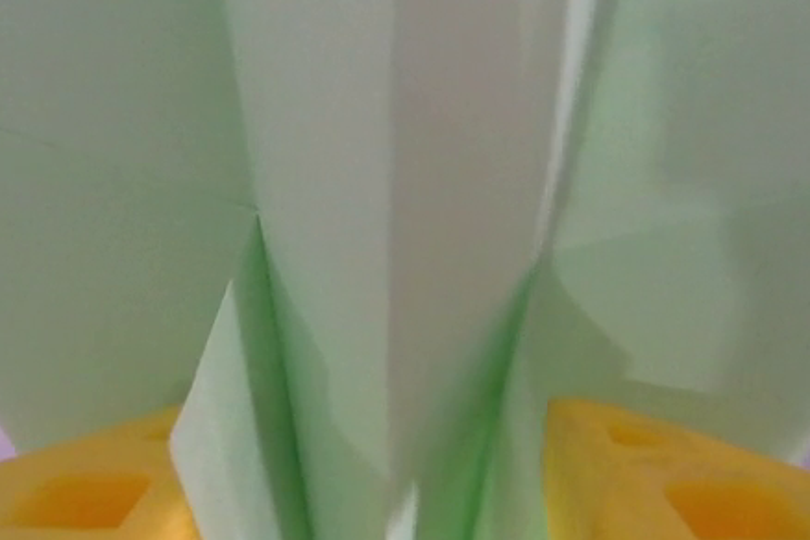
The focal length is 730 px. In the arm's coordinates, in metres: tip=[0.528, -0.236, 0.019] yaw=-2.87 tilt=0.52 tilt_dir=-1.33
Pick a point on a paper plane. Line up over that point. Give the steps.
Paper plane: pixel (418, 100)
Where the gripper would land: (404, 433)
Offset right in the picture ~ 0.001 m
Offset up in the picture ~ 0.040 m
Picture right, in the arm's axes = (cos(yaw), sin(yaw)) = (cos(-2.87), sin(-2.87)) = (-0.963, -0.268)
Picture up, in the arm's axes = (-sin(yaw), cos(yaw)) = (0.268, -0.963)
Move = offset right * picture right + offset up * picture up = 0.001 * (-0.963, -0.268) + 0.040 * (0.268, -0.963) = (0.010, -0.039) m
New position = tip + move = (0.528, -0.236) + (0.010, -0.039) = (0.538, -0.275) m
Length of the move = sqrt(0.010**2 + (-0.039)**2) = 0.040 m
Lined up already (within 0.02 m)? 0.040 >= 0.02, so no
